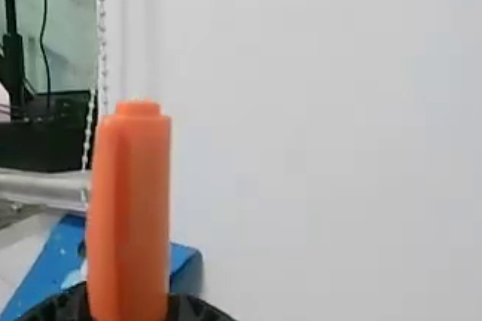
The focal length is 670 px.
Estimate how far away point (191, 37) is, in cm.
54.6
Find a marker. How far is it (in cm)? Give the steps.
Location: (128, 214)
Endpoints: (91, 315), (166, 316)
Size in the image = √((166 − 91)² + (316 − 315)²) = 75 px
Actual size ≈ 1.4 cm
Depth = focal length × actual size ÷ size in the image = 670 × 1.4 ÷ 75 = 12.5 cm
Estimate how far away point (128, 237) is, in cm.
12.0
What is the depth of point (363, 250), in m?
0.445
